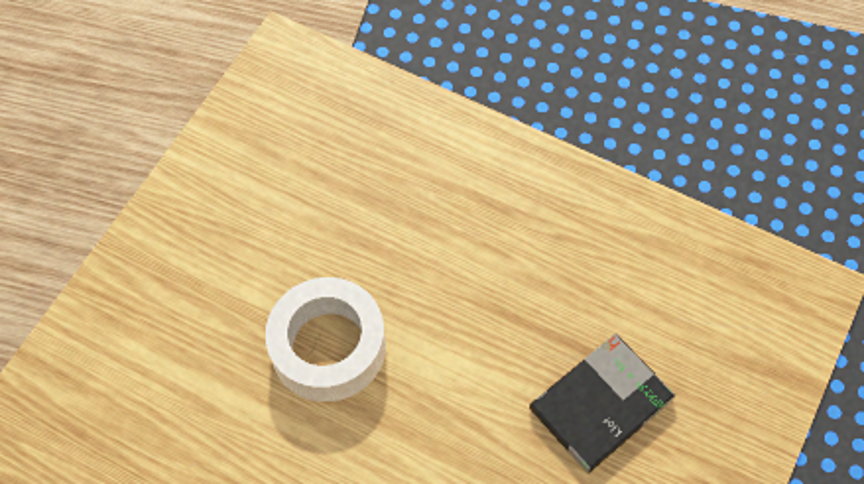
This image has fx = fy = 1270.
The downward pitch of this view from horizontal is 64°.
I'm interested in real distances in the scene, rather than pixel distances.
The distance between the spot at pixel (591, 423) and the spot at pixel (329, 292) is 12.7 centimeters.
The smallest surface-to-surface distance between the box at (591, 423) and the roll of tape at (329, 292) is 6.8 centimeters.
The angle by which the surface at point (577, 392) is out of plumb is 90°.
